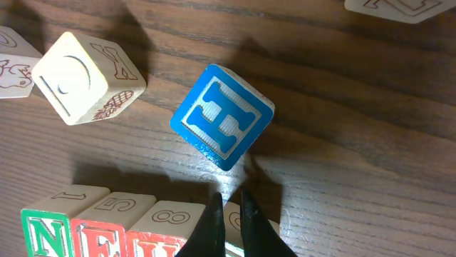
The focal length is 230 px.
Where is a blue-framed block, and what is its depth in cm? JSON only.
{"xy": [239, 110], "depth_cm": 8.4}
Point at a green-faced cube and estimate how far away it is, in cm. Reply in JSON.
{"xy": [48, 215], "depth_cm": 11.3}
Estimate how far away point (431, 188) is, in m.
0.102
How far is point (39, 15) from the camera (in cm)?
13.0
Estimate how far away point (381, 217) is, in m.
0.108
